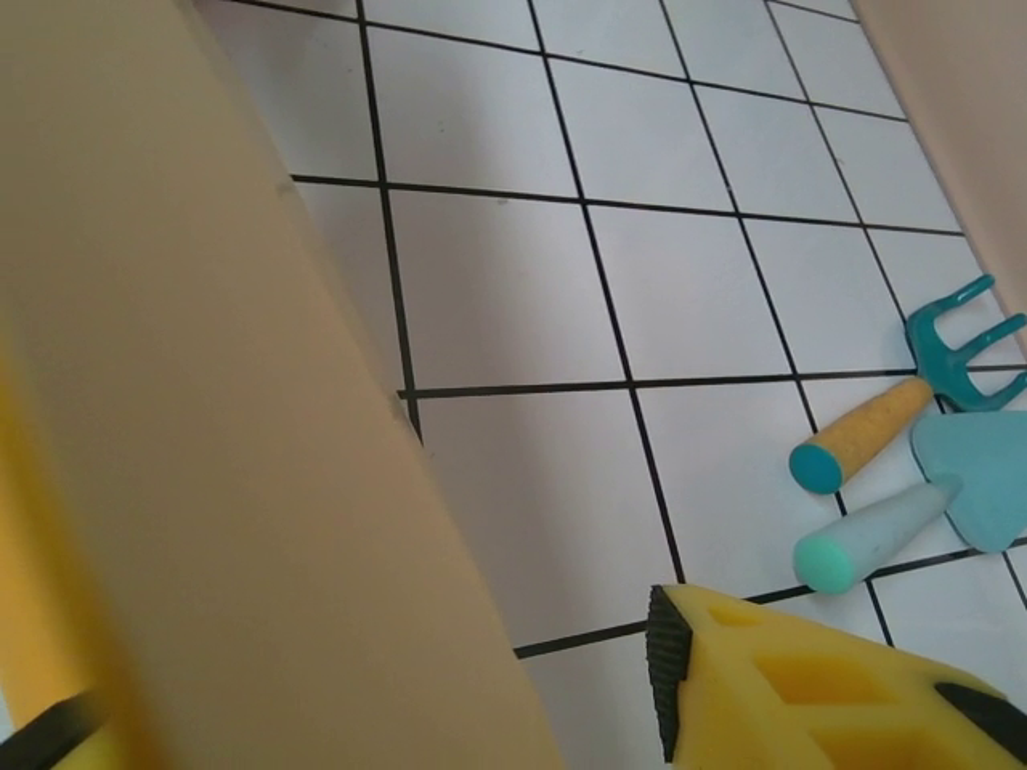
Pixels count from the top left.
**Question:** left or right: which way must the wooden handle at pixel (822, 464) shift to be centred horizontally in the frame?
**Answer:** left

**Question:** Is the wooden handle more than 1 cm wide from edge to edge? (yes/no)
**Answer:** yes

